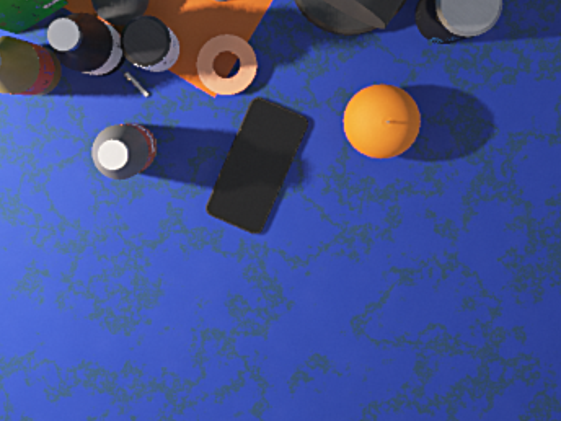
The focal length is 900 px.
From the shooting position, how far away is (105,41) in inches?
35.13

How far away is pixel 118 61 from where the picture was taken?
994mm

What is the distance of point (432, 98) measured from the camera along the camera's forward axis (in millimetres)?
1061

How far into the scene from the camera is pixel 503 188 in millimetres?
1076

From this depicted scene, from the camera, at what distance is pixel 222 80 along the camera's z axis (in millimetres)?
1029

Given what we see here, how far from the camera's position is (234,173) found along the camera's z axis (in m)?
1.053

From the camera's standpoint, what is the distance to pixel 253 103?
3.427 feet

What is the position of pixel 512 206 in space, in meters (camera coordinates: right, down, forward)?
(0.264, -0.006, 1.079)

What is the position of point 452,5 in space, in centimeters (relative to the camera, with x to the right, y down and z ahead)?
(17.2, -20.7, 92.9)

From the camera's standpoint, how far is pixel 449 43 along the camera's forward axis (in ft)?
3.393

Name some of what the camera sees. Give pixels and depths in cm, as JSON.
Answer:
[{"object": "bottle", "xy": [87, 44], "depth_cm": 85.7}, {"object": "phone", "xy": [256, 165], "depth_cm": 105.3}, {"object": "can", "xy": [149, 43], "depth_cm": 90.8}]
